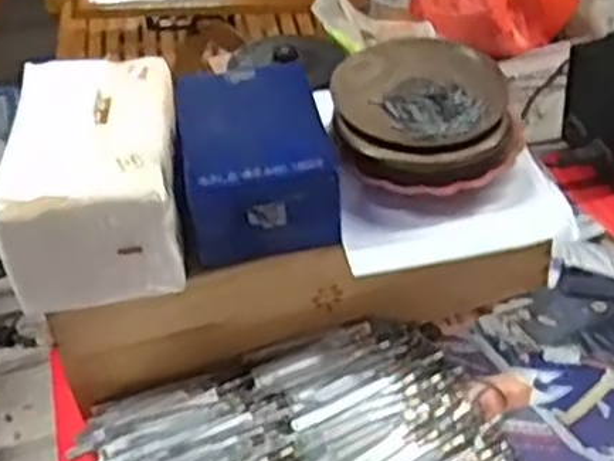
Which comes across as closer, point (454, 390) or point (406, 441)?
point (406, 441)

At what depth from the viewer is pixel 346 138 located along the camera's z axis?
1.895ft

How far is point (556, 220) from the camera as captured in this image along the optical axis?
577 millimetres

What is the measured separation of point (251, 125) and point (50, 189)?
14.7 cm

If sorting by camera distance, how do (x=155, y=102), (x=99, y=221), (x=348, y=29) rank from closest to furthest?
(x=99, y=221), (x=155, y=102), (x=348, y=29)

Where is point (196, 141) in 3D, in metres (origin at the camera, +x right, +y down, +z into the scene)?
(-0.071, -0.058, 0.577)

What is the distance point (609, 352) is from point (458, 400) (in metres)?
0.116

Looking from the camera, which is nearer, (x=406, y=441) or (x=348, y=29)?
(x=406, y=441)

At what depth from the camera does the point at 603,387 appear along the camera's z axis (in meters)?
0.579

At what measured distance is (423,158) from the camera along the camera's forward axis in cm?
55.9

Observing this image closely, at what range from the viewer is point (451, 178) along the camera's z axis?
1.855 feet

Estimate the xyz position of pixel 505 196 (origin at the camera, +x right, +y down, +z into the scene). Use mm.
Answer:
(132, -22, 585)

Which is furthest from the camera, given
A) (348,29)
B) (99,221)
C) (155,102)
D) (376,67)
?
(348,29)

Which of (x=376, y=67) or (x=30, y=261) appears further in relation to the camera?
(x=376, y=67)

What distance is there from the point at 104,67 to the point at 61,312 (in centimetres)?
15.9

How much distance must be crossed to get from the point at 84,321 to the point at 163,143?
0.118m

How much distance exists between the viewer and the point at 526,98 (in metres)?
0.835

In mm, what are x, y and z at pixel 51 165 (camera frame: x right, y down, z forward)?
(-140, -36, 502)

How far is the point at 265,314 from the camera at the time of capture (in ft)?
1.909

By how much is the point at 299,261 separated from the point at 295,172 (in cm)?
8.2

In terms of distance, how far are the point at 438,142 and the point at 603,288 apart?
186 mm

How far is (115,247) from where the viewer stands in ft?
1.681

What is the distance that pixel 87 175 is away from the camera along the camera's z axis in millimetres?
493
